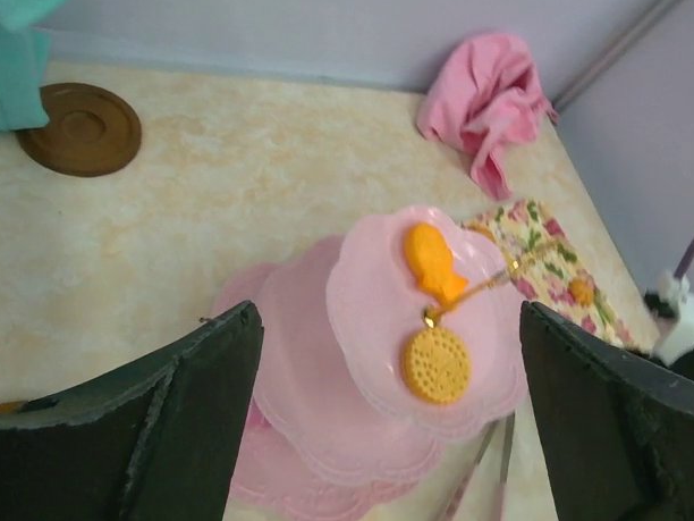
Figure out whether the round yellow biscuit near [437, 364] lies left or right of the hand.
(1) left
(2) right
2
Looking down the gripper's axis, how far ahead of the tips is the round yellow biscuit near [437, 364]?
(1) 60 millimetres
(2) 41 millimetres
1
